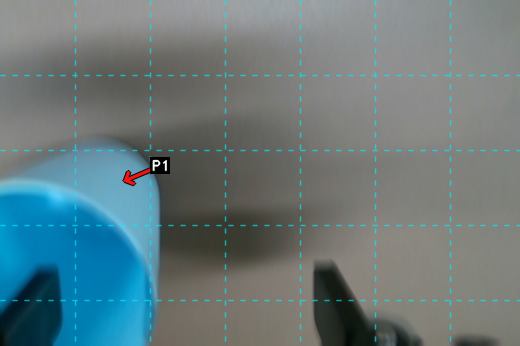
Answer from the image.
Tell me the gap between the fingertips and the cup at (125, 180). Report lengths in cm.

4.2 centimeters

